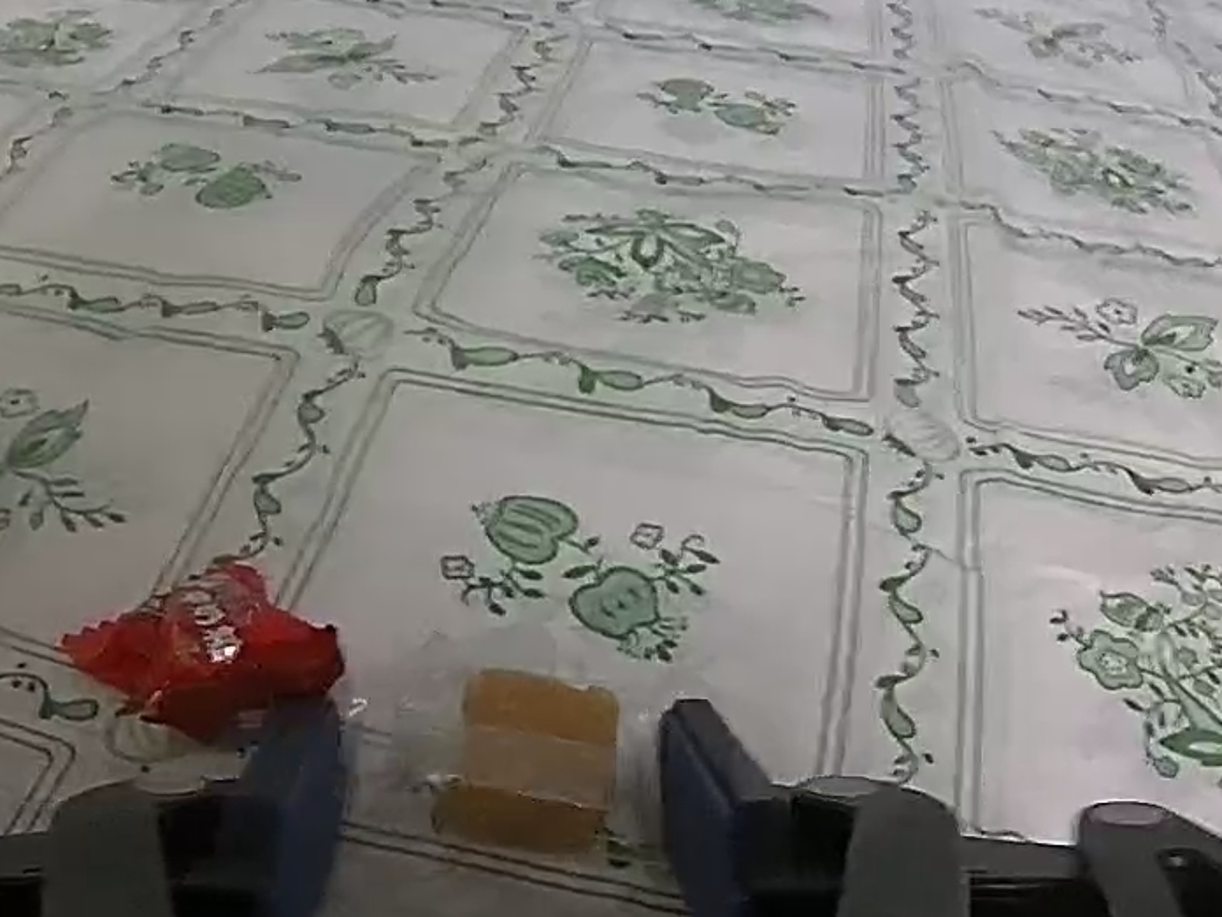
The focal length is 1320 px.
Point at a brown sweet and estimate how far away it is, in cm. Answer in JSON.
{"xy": [538, 750], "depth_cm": 16.2}
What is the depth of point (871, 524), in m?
0.205
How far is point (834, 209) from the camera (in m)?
0.284
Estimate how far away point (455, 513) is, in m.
0.206
